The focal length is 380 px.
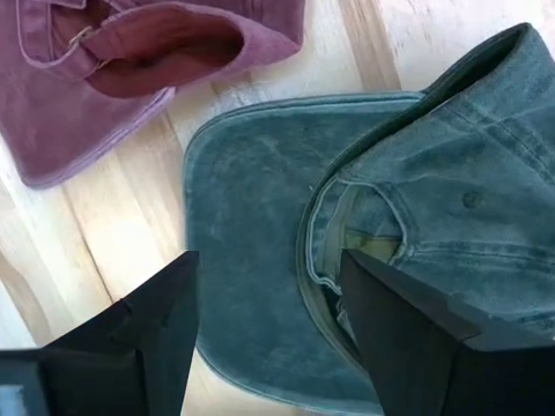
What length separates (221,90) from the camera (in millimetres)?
227

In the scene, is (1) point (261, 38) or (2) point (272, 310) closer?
(1) point (261, 38)

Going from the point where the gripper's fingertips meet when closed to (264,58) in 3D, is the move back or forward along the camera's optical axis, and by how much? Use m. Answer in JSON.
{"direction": "forward", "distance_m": 0.063}

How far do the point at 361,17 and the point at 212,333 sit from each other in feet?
0.68

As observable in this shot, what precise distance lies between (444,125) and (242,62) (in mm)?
101

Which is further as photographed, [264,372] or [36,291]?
[36,291]

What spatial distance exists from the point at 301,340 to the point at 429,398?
6.57 inches

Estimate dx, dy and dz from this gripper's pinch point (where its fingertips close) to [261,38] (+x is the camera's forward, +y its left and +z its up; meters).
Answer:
(0.054, 0.007, 0.092)

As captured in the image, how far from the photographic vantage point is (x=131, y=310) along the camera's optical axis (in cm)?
6.8

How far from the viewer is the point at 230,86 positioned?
8.89 inches

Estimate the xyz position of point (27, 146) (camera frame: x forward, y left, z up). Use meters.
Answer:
(0.223, 0.159, 0.039)

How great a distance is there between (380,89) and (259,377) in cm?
18.6

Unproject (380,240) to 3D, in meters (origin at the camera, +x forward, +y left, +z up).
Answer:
(0.231, -0.061, -0.020)

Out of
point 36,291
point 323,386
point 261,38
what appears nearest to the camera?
point 261,38

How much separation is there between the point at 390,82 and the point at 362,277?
16.3 cm

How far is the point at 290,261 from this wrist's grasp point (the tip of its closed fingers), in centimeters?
12.4

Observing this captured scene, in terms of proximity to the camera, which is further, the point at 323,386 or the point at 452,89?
the point at 323,386

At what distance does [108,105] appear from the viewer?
0.20m

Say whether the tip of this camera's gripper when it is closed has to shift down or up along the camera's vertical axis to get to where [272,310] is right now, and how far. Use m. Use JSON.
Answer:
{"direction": "down", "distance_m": 0.045}

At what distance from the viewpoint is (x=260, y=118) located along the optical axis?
20.7 centimetres

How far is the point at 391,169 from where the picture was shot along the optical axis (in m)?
0.21

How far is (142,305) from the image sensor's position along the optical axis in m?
0.07

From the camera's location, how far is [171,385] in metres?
0.07

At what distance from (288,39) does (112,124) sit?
0.328 feet

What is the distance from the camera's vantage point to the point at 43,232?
0.862ft

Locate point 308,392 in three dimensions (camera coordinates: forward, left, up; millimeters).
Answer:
(226, -18, -110)

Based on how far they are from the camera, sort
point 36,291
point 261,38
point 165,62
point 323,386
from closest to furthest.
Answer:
point 261,38 → point 165,62 → point 323,386 → point 36,291
